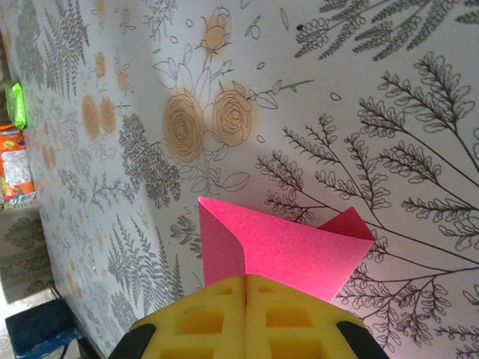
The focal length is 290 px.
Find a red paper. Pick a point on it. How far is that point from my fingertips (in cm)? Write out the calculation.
Where the fingertips would meet: pixel (245, 290), depth ≈ 9.3 cm
Red paper: pixel (245, 241), depth ≈ 10.7 cm
Ahead = object depth - fingertip depth = 10.7 - 9.3 = 1.4 cm
Right of the fingertips ≈ 0.0 cm
Down from the fingertips ≈ -1.3 cm
Distance = √(ahead² + right² + down²) = √(1.4² + 0.0² + (-1.3)²) = 1.9 cm
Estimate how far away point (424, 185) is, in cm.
8.5
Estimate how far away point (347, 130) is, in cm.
9.9
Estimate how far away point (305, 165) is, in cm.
11.3
